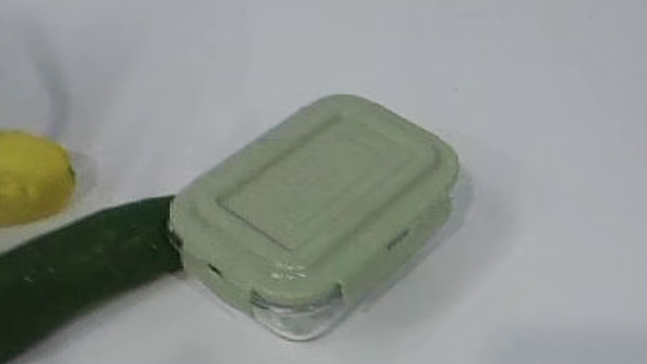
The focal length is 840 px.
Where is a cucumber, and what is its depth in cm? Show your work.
Pixel: (28, 287)
Endpoints: (14, 247), (59, 330)
Span in pixels = √((59 − 14)² + (330 − 247)²) = 94 px
Physical span ≈ 4.5 cm
Distance = focal length × physical span / span in pixels = 840 × 4.5 / 94 = 40.2 cm
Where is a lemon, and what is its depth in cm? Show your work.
Pixel: (7, 175)
Endpoints: (8, 131), (8, 226)
Span in pixels = 226 − 131 = 95 px
Physical span ≈ 5.1 cm
Distance = focal length × physical span / span in pixels = 840 × 5.1 / 95 = 45.1 cm
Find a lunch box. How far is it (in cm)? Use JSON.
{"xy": [319, 208], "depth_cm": 41.2}
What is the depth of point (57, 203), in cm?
47.6
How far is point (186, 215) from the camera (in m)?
0.409
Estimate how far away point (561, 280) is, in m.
0.465
